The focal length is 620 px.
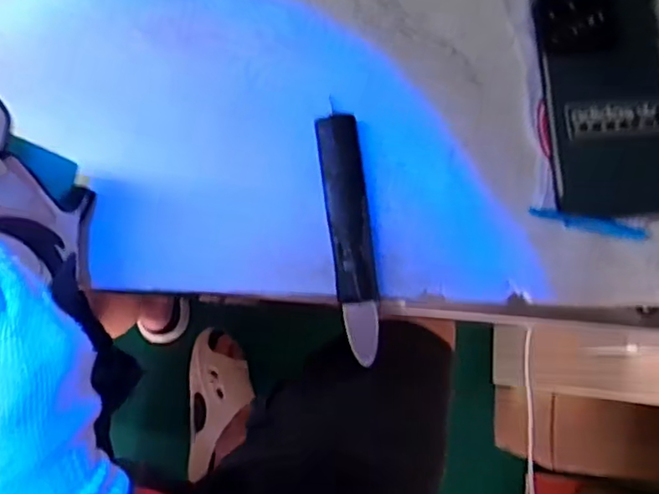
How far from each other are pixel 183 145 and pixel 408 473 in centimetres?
36.3

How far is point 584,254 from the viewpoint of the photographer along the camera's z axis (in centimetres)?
43.2

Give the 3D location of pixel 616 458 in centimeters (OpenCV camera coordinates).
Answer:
(39.5, 29.0, 89.4)

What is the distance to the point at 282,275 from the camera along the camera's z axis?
16.48 inches

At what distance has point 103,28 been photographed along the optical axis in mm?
452

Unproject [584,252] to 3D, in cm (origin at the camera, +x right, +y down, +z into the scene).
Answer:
(17.3, 0.3, 43.2)

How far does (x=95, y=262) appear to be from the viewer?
16.53 inches

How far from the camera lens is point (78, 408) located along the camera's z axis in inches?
10.65

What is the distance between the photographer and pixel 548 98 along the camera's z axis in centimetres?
43.0

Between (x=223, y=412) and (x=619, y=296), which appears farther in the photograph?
(x=223, y=412)

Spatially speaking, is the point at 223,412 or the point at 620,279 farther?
the point at 223,412

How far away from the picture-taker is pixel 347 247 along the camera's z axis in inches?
16.15

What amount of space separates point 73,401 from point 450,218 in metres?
0.269

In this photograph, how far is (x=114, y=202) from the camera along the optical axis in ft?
1.414

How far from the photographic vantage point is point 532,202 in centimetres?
42.8

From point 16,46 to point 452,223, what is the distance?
13.41 inches

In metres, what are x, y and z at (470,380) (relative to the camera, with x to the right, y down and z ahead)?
(0.248, 0.236, 1.131)

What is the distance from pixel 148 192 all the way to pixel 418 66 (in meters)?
0.216

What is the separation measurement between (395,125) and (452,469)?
858mm

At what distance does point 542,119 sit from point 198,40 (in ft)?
0.831

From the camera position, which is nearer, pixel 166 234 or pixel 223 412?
pixel 166 234
